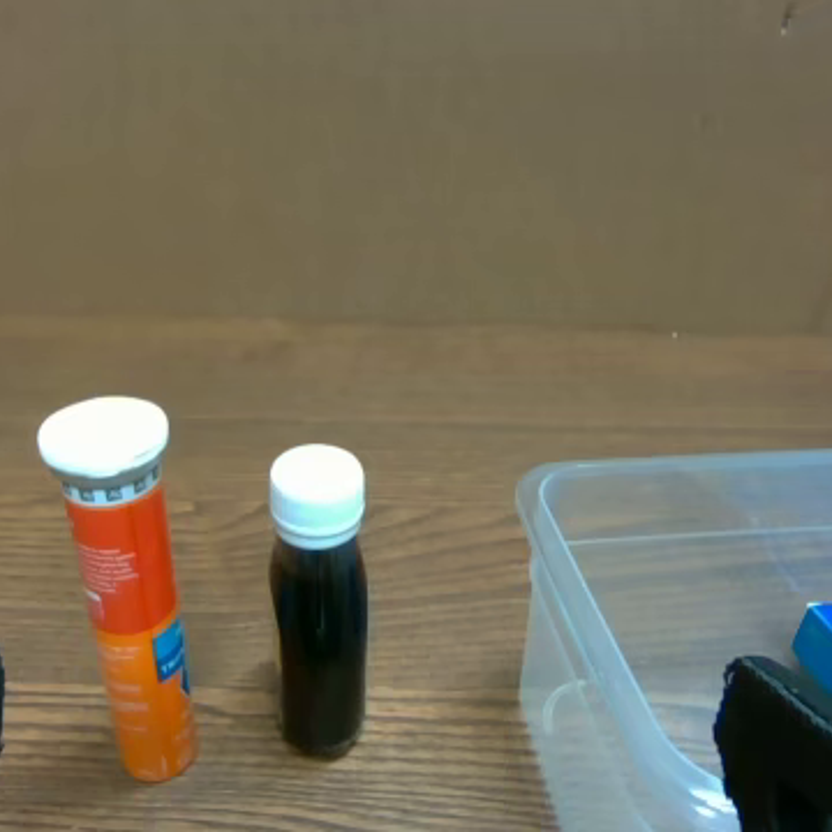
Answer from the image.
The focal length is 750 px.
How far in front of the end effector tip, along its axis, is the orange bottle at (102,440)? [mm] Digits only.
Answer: 104
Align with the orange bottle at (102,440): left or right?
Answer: left
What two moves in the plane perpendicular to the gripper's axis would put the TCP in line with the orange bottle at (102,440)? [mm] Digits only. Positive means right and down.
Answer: (-67, 20)
